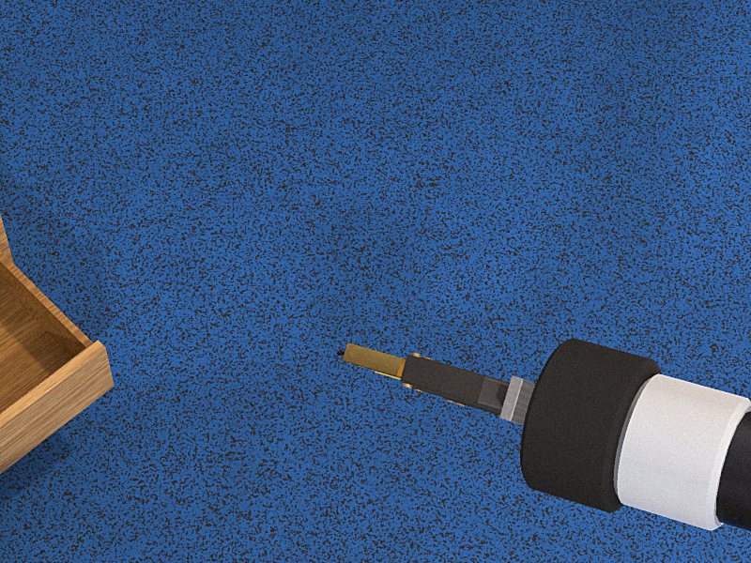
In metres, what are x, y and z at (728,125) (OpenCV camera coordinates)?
(0.417, -0.185, 2.189)

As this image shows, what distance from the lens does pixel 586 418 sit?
851 millimetres

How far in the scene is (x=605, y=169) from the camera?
2152 millimetres

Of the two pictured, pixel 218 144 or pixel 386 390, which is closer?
pixel 386 390

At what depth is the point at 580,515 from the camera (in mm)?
1917

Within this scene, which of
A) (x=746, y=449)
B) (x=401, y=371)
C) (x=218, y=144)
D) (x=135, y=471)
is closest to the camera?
(x=746, y=449)

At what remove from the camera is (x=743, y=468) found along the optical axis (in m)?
0.832

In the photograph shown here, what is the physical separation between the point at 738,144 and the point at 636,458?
4.537ft

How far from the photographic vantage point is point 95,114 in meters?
2.183

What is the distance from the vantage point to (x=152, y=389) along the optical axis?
6.521ft

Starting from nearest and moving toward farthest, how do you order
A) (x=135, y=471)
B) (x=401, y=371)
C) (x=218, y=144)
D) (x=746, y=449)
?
(x=746, y=449) < (x=401, y=371) < (x=135, y=471) < (x=218, y=144)

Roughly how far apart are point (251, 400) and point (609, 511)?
1133 millimetres

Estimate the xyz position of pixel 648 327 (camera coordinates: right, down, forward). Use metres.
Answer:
(0.300, 0.051, 2.039)

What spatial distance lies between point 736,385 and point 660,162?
30.1 cm

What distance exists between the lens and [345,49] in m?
2.241

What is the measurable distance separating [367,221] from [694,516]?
128.2 cm

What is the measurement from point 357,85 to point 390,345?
0.360 meters

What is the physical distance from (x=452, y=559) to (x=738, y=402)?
106.7 cm

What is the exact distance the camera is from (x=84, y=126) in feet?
7.130

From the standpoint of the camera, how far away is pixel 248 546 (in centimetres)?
189.3

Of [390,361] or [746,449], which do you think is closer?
[746,449]

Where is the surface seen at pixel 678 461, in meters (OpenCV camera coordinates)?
(0.137, 0.081, 0.838)
